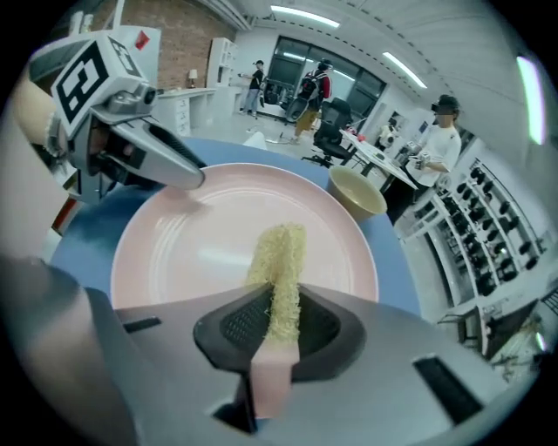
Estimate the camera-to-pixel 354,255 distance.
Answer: ~14.4 cm
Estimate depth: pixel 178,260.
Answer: ~10.5 cm
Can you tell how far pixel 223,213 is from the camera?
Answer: ~14.9 cm
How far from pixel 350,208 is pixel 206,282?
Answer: ~19.5 cm
